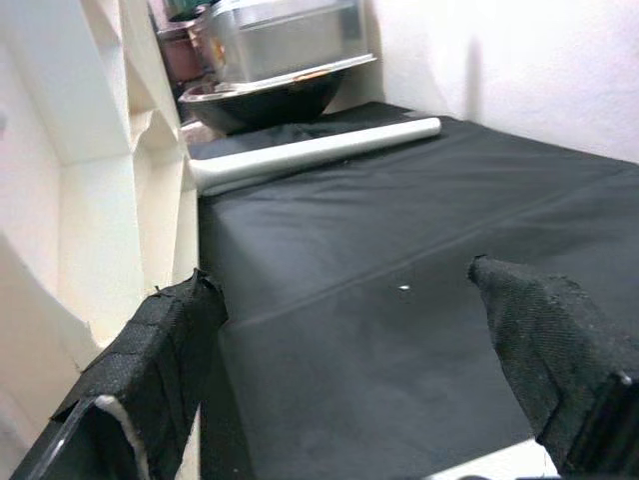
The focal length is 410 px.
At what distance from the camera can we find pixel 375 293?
0.374 meters

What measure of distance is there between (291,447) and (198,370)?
0.192 m

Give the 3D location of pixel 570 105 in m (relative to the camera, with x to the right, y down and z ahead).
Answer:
(0.370, -0.196, 0.590)

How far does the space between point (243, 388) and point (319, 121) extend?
79.4 centimetres

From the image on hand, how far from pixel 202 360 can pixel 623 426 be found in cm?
7.6

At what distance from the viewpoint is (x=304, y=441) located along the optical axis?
0.250 meters

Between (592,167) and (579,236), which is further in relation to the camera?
(592,167)

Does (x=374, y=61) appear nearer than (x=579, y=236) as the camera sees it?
No

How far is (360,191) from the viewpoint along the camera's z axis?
1.914ft

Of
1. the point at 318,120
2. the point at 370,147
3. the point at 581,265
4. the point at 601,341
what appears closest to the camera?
the point at 601,341

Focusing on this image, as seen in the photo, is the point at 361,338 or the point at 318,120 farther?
the point at 318,120

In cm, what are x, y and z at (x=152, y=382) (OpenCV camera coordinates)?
(-2.8, 2.4, 6.7)

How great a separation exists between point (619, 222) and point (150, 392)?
49.5cm

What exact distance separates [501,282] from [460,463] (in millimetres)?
175

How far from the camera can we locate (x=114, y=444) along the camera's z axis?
0.203 ft

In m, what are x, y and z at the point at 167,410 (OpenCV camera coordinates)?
(-0.027, 0.031, 0.072)

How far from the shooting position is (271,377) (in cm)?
30.2

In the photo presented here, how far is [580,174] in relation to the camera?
534 mm

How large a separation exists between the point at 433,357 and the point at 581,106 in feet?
1.614

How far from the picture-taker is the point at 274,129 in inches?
37.94

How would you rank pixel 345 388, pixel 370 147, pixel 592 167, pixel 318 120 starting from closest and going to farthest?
pixel 345 388, pixel 592 167, pixel 370 147, pixel 318 120

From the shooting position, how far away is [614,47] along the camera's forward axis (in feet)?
1.680

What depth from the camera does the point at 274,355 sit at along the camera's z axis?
0.323 metres
